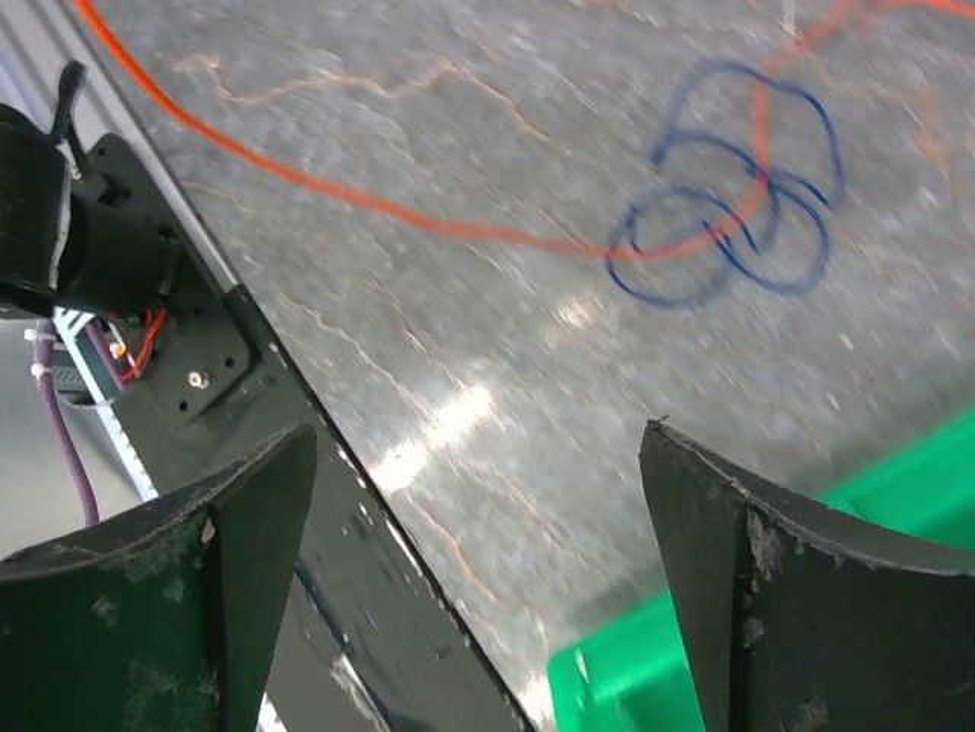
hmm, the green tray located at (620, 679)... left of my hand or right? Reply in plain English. From the hand's current position, the green tray located at (620, 679) is to the right.
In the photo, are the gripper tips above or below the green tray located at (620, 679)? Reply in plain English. In the photo, the gripper tips are above the green tray located at (620, 679).
